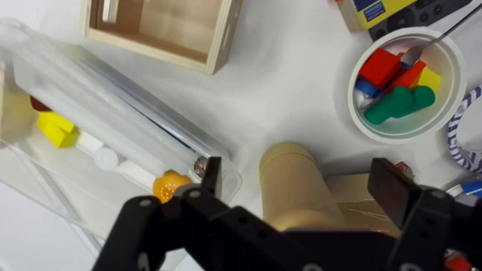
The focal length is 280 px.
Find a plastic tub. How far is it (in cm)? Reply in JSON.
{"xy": [128, 123], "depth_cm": 33.9}
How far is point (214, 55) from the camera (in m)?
0.281
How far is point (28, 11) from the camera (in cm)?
41.7
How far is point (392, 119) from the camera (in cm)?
43.0
